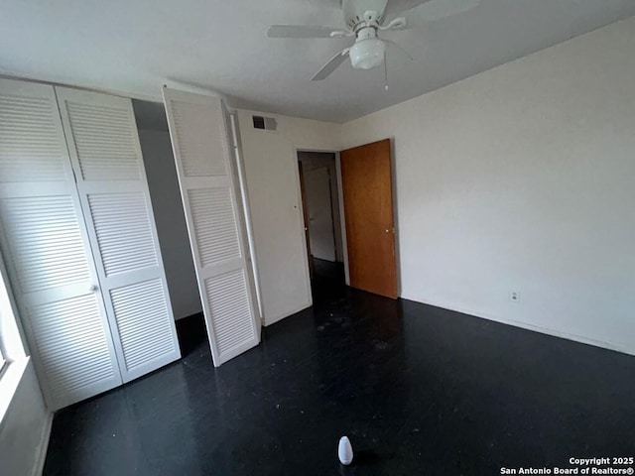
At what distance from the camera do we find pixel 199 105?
2.17m

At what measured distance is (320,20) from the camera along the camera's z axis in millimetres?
1466

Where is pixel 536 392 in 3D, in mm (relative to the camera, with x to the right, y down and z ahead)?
(1420, 1001, 1735)

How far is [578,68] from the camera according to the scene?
1.94m

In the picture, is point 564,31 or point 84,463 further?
point 564,31

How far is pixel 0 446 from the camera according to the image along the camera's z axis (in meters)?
1.18

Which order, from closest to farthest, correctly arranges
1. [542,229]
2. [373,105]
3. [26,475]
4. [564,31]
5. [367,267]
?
[26,475], [564,31], [542,229], [373,105], [367,267]

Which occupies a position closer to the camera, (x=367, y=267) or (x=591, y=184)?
(x=591, y=184)

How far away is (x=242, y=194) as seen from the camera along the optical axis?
2783 mm

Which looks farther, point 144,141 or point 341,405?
point 144,141

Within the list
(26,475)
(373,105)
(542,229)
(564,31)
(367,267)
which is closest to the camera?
(26,475)

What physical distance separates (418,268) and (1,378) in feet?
11.5

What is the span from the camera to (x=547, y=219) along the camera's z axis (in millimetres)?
2230

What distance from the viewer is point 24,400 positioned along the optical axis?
1533 mm

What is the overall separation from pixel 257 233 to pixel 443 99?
2.33 m

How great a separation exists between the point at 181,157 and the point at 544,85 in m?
2.90

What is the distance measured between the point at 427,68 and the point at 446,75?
1.04 ft

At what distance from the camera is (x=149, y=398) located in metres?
2.01

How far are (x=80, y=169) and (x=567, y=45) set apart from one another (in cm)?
365

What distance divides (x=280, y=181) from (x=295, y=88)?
101 cm

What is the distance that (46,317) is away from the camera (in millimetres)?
1839

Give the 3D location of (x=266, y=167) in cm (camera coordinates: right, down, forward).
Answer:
(-56, -77, 292)

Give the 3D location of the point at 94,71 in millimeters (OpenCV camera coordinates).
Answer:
(-1520, -1134, 1825)
